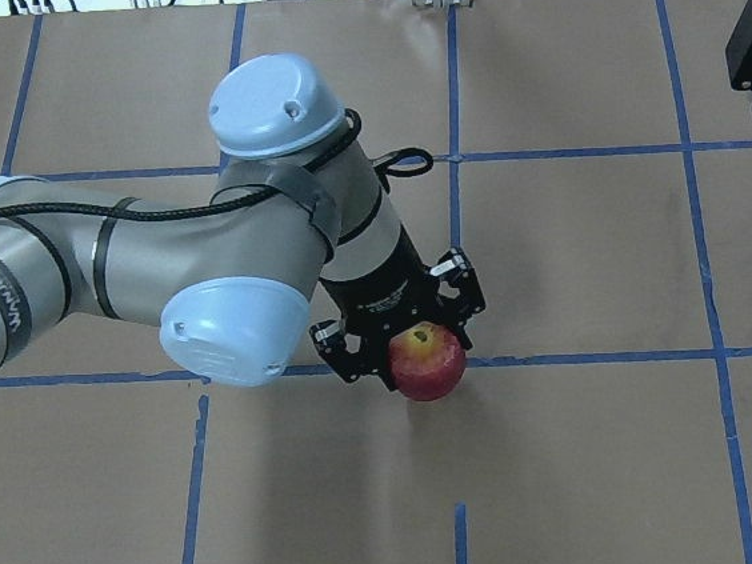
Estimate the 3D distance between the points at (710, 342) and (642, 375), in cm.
7.4
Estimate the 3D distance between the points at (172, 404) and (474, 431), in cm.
28.6
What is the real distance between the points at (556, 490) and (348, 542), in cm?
19.0
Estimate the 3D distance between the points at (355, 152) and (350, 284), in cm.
11.0
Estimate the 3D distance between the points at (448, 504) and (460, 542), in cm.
3.7
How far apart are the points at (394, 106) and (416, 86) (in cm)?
3.6
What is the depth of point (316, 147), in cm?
55.6
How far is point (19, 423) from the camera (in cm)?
88.2
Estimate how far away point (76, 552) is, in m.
0.828
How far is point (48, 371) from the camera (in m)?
0.904
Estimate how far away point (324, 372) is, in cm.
87.1
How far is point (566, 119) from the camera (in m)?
0.993
